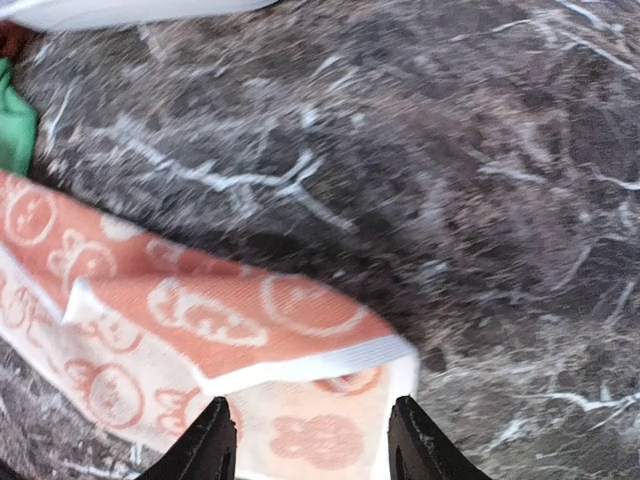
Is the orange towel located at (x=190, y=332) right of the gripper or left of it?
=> Left
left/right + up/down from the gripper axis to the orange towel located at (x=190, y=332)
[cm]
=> Left 6.4 centimeters, then down 2.9 centimeters
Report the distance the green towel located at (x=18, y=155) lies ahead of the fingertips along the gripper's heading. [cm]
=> 17.9 centimeters
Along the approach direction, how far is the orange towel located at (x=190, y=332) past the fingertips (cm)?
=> 6.9 centimeters
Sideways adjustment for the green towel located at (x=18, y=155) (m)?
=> Left 0.272 meters
